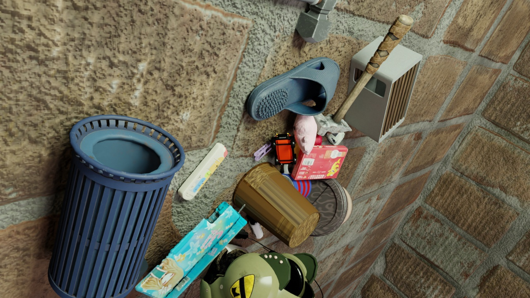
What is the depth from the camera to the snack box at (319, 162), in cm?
92.8
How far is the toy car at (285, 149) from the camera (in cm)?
85.4
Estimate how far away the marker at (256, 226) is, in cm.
100.9
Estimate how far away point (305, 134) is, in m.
0.817
